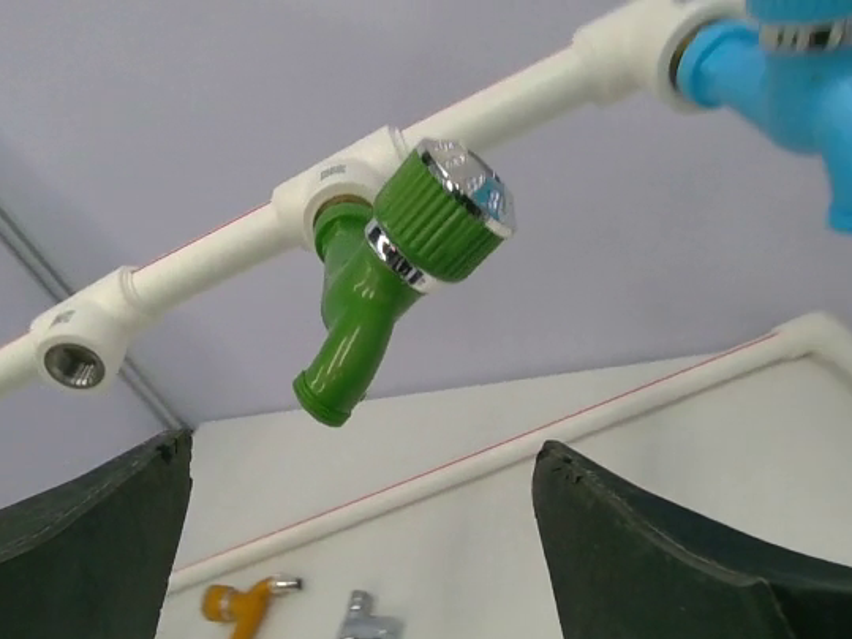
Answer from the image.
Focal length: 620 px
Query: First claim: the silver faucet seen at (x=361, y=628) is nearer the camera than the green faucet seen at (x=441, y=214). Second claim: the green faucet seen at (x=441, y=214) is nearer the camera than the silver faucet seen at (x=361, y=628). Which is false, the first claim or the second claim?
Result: The first claim.
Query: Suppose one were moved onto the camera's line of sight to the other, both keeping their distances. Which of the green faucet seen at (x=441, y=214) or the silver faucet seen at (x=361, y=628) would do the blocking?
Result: The green faucet.
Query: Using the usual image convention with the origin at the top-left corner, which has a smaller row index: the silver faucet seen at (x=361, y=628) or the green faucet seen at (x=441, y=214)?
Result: The green faucet.
